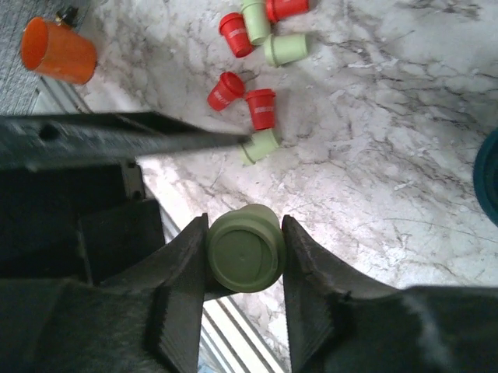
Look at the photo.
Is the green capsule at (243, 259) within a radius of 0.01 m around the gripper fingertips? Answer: no
